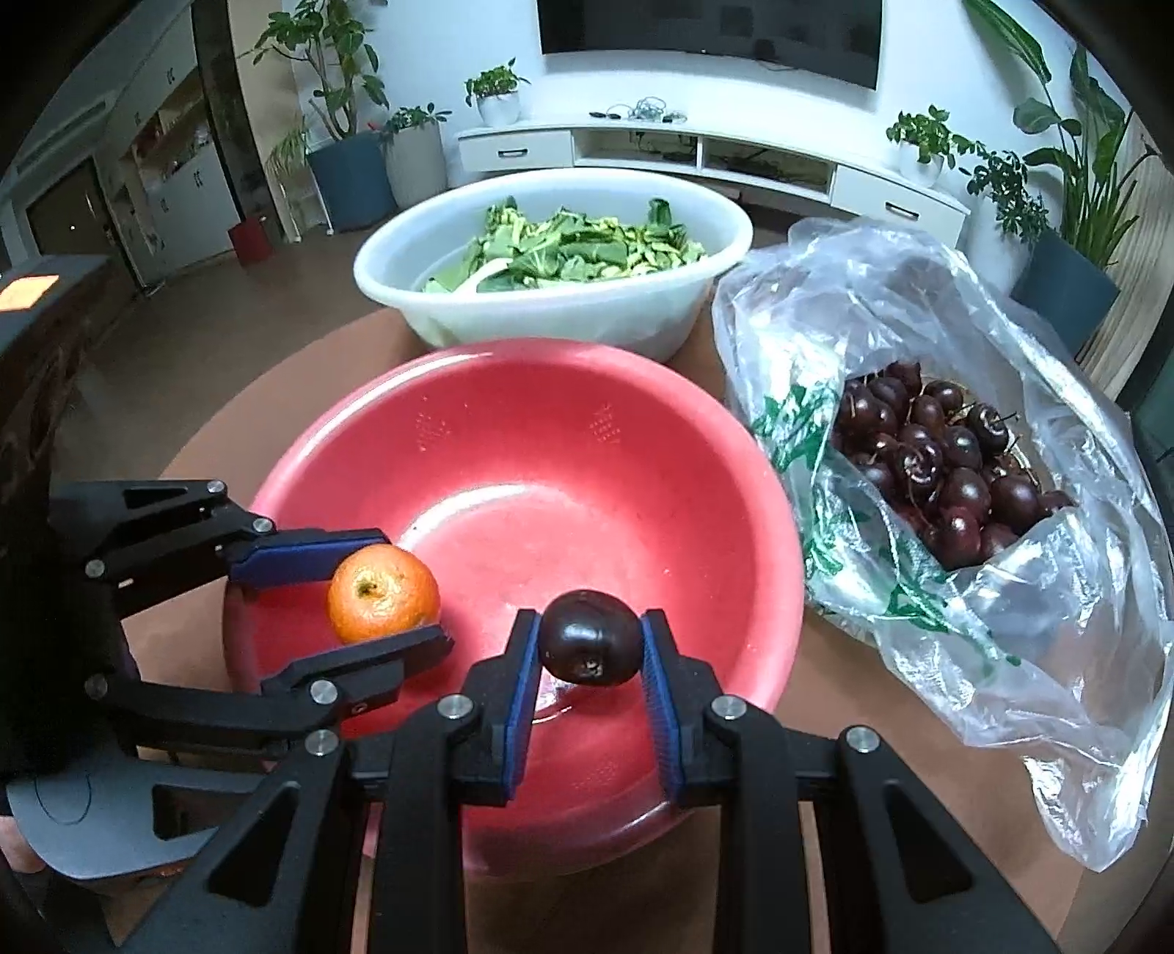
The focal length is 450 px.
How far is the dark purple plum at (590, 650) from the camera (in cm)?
11.7
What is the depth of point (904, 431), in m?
0.185
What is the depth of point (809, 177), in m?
1.255
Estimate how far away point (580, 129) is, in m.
1.274
